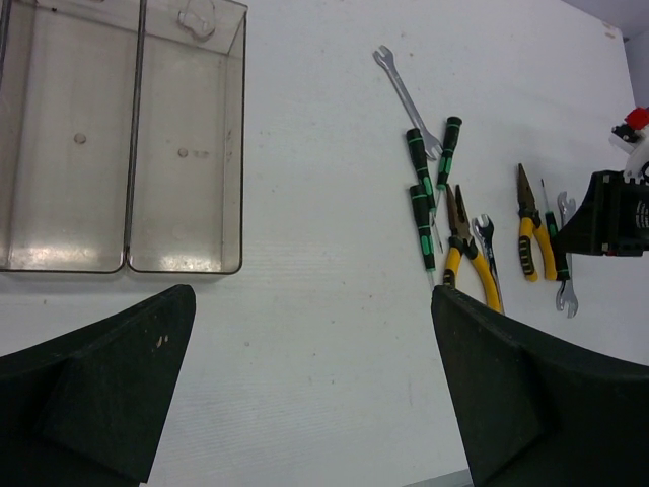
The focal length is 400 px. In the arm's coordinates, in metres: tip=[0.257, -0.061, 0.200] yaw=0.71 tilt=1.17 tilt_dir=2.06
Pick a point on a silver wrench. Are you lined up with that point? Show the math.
Silver wrench: pixel (383, 56)
Where the gripper would land if lowered straight down: (210, 320)
Error right in the image ≈ 0.179 m
Error up in the image ≈ 0.311 m
Image right, in the arm's axes = (cos(yaw), sin(yaw)) = (cos(0.71), sin(0.71)) = (0.758, 0.652)
Image up, in the arm's axes = (-sin(yaw), cos(yaw)) = (-0.652, 0.758)
Move = error right × image right + error up × image up = 0.179 × (0.758, 0.652) + 0.311 × (-0.652, 0.758) = (-0.067, 0.352) m
New position = tip + move = (0.257, -0.061) + (-0.067, 0.352) = (0.190, 0.291) m
Length of the move = √((-0.067)² + 0.352²) = 0.358 m
Lined up (within 0.02 m)? 0.358 ≥ 0.02, so no
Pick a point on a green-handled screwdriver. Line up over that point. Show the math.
Green-handled screwdriver: pixel (453, 122)
Where the gripper would land if lowered straight down: (210, 320)
Error right in the image ≈ 0.272 m
Error up in the image ≈ 0.243 m
Image right, in the arm's axes = (cos(yaw), sin(yaw)) = (cos(0.71), sin(0.71)) = (0.758, 0.652)
Image up, in the arm's axes = (-sin(yaw), cos(yaw)) = (-0.652, 0.758)
Move = error right × image right + error up × image up = 0.272 × (0.758, 0.652) + 0.243 × (-0.652, 0.758) = (0.048, 0.362) m
New position = tip + move = (0.257, -0.061) + (0.048, 0.362) = (0.305, 0.301) m
Length of the move = √(0.048² + 0.362²) = 0.365 m
Lined up before the move (within 0.02 m)? 0.365 ≥ 0.02, so no
